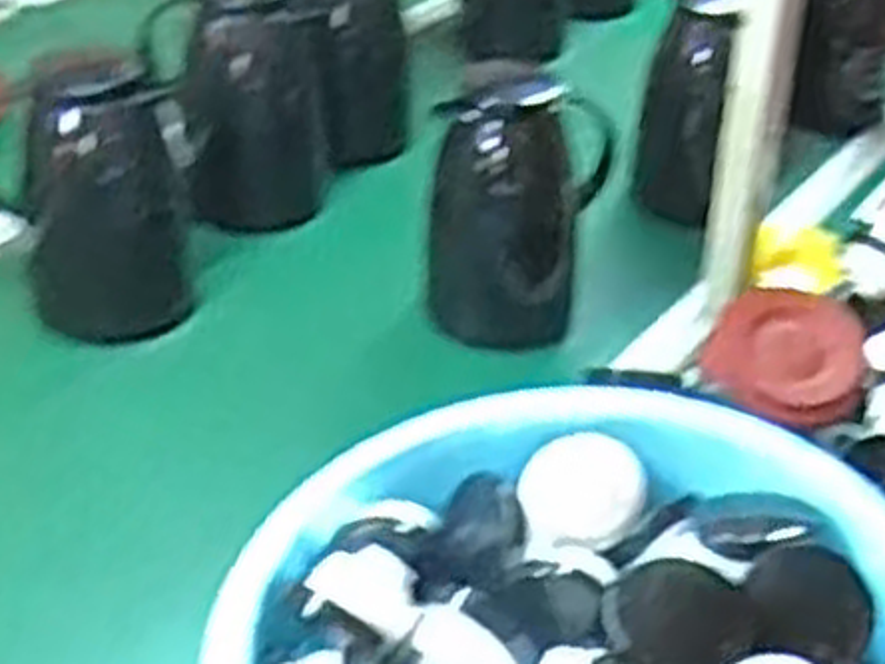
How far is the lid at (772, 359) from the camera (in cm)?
112.2
